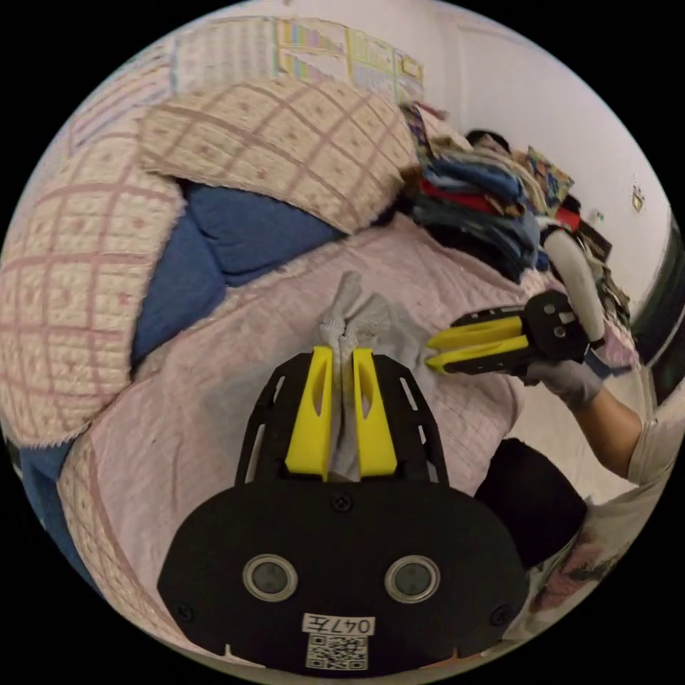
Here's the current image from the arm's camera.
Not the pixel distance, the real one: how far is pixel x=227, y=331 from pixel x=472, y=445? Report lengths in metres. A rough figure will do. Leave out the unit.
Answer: 0.73
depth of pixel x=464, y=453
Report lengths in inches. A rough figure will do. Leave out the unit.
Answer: 15
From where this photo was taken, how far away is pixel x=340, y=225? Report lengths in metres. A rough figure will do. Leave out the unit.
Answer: 0.76
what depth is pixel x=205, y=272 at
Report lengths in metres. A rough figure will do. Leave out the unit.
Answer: 0.56
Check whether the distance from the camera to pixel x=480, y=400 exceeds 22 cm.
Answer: yes
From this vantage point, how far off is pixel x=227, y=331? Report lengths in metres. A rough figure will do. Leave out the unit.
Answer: 0.55
